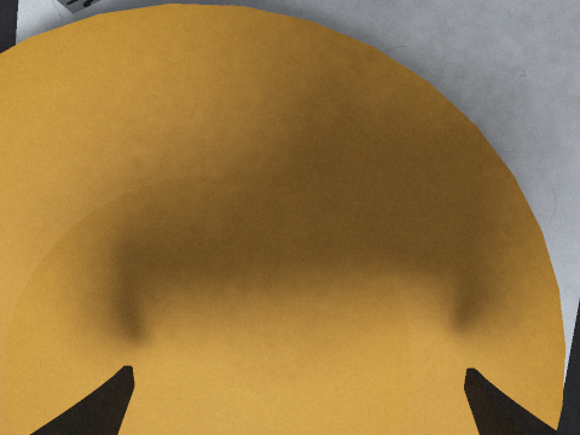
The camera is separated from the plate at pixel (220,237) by 164 millimetres.
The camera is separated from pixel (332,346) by 170 millimetres.
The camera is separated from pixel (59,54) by 145 millimetres.
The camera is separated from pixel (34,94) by 147 millimetres.
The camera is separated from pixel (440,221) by 161 millimetres.
